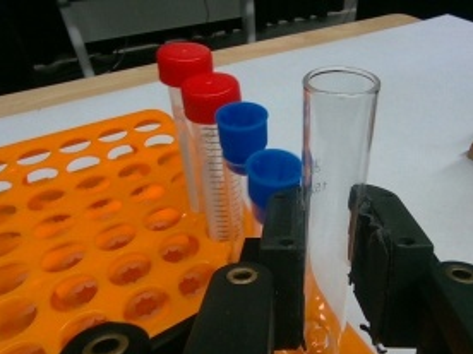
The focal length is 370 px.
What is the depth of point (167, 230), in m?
0.18
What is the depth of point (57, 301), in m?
0.15
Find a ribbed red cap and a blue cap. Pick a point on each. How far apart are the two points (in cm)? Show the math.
Ribbed red cap: at (184, 62), depth ~ 13.7 cm
Blue cap: at (240, 115), depth ~ 11.8 cm
Difference across the image ~ 3.4 cm
Depth difference = 13.7 - 11.8 = 1.9 cm
Straight-line distance = sqrt(difference across the image**2 + depth difference**2) = sqrt(3.4**2 + 1.9**2) = 3.9 cm
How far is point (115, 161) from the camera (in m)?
0.22
